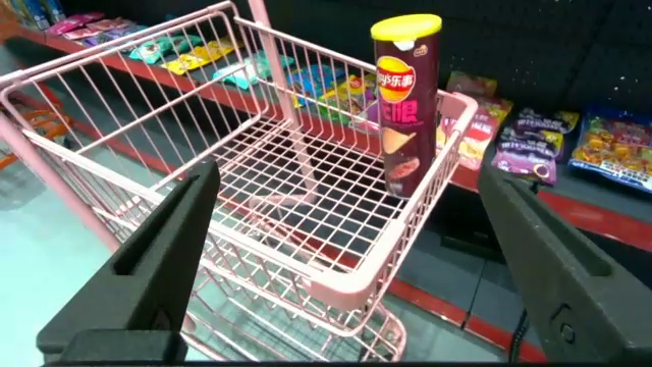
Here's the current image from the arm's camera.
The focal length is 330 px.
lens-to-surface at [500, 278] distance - 88.3cm
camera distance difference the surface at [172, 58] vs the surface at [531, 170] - 44.0cm
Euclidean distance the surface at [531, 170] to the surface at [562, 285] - 59.8cm
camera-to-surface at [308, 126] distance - 76.7cm
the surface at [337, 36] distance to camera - 91.4cm
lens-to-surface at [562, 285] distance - 8.0cm
